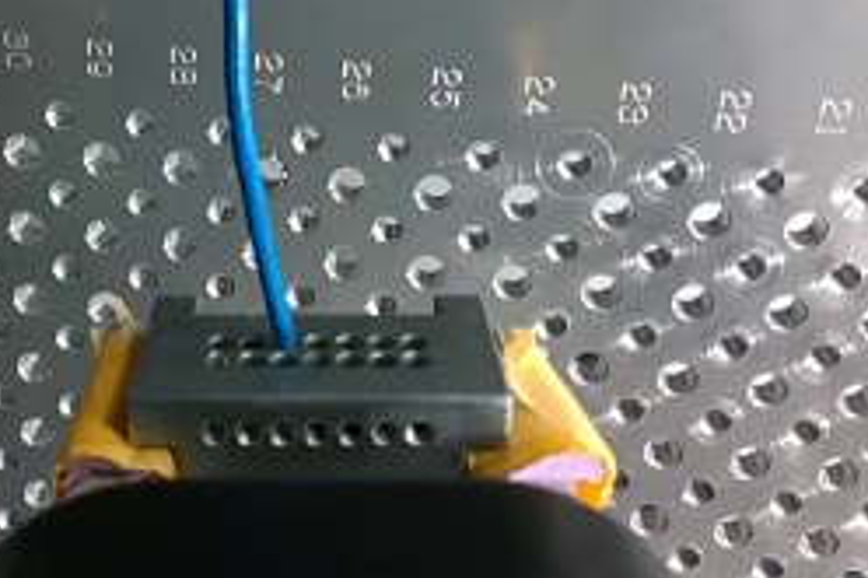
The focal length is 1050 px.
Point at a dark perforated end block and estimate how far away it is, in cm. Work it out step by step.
Pixel: (372, 404)
Opposite edges: (134, 388), (505, 388)
Span in the image = 505 - 134 = 371 px
Actual span ≈ 4.0 cm
Distance = focal length · actual span / span in the image = 1050 · 4.0 / 371 = 11.3 cm
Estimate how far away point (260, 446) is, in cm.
11.6
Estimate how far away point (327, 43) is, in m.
0.233
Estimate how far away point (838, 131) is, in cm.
22.1
